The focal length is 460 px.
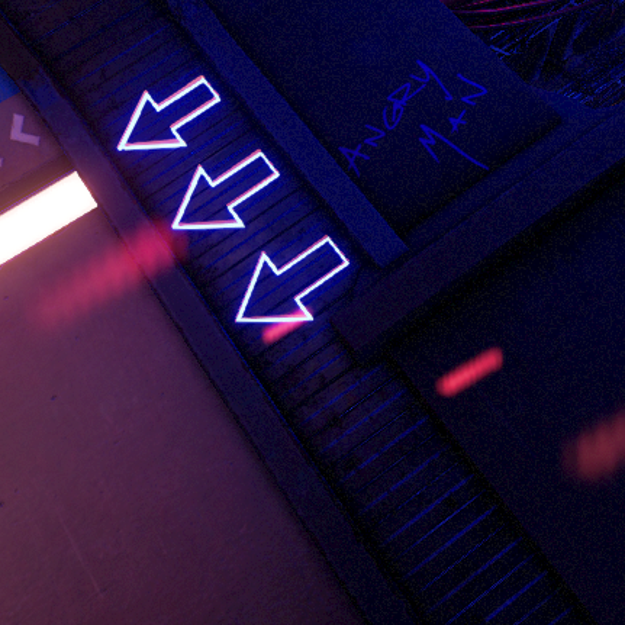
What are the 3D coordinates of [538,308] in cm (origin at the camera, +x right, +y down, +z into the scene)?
(224, -4, 436)

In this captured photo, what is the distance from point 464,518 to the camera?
4.22 m

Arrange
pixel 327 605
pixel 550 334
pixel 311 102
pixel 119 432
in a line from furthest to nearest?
pixel 311 102, pixel 119 432, pixel 327 605, pixel 550 334

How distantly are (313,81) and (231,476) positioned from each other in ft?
16.4

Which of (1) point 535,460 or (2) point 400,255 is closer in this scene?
(1) point 535,460

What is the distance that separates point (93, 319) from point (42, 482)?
1994 millimetres

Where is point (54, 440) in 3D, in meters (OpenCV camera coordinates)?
(-3.01, 1.53, 5.78)

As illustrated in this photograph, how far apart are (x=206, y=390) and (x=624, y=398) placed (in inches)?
177

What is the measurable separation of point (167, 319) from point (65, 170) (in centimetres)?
283

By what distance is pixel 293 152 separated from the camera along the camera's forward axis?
5595mm

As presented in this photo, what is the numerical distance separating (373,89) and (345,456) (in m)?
4.52

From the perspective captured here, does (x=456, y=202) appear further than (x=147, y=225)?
No

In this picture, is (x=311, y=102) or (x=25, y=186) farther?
(x=25, y=186)

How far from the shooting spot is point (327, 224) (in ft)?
18.0

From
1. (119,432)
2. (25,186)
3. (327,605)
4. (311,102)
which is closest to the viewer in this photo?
(327,605)

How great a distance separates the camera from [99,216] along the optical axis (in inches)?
263

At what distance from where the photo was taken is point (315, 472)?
4428 mm

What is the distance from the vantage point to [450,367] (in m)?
4.35

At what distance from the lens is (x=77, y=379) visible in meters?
6.01

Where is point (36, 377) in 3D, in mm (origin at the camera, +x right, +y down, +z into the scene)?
(-3333, 830, 6092)

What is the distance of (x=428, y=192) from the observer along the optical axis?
5.45 meters

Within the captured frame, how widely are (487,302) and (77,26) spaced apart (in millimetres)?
6246

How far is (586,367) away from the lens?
4.10m
